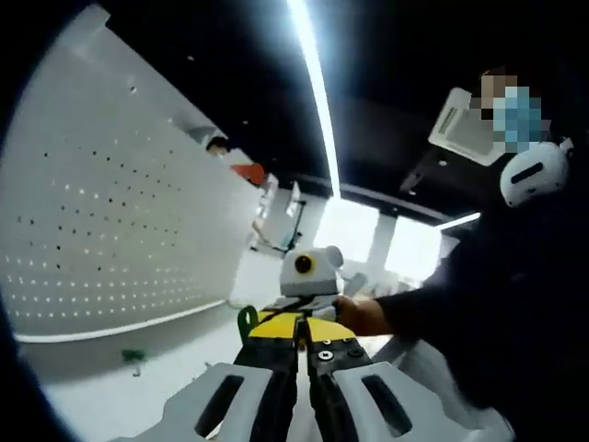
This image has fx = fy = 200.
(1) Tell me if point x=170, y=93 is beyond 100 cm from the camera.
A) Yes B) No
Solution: A) Yes
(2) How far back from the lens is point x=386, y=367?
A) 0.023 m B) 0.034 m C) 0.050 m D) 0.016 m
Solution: C) 0.050 m
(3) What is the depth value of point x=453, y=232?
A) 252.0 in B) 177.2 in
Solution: B) 177.2 in
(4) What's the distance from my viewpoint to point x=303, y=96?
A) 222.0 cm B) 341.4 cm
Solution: A) 222.0 cm
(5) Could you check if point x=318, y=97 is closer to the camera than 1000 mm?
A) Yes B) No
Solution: B) No
